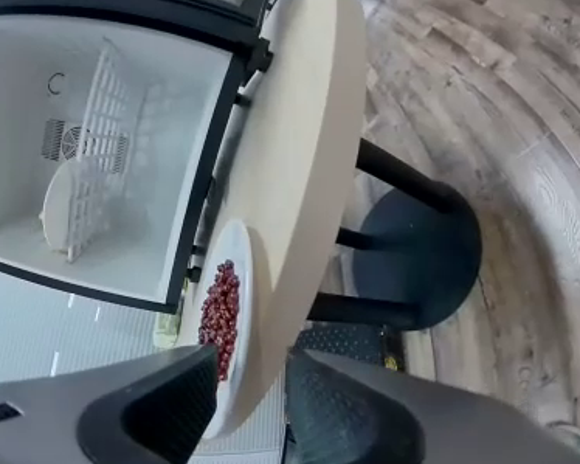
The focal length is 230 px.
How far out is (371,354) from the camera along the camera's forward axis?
714 mm

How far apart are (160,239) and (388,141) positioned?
3.415 feet

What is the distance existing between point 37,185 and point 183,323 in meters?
0.469

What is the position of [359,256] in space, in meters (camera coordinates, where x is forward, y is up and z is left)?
(1.077, -0.113, -0.319)

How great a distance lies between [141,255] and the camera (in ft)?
1.342

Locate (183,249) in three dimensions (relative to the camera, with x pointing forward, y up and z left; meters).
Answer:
(0.314, -0.025, 0.152)

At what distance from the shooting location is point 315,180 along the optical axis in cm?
10.7

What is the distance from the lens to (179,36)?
0.221 meters

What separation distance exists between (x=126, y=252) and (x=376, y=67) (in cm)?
152.3

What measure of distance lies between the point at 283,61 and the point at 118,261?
16.16 inches

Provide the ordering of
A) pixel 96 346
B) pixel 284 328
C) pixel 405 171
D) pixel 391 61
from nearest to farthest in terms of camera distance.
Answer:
pixel 284 328 → pixel 405 171 → pixel 96 346 → pixel 391 61

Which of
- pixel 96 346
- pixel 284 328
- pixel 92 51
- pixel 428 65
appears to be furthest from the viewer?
pixel 428 65

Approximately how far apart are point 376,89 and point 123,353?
1806mm

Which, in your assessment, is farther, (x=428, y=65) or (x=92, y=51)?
(x=428, y=65)

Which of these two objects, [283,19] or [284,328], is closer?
[284,328]

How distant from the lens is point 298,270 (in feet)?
0.363

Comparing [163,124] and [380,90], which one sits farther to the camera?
[380,90]

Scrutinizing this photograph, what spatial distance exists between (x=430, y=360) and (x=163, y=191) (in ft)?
3.040

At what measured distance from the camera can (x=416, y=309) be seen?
764 mm

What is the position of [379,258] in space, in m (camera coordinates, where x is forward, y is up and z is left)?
(0.974, -0.109, -0.376)

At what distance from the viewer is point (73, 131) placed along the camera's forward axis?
33.9cm

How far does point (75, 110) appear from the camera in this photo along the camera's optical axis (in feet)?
1.093

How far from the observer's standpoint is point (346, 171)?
11.2cm
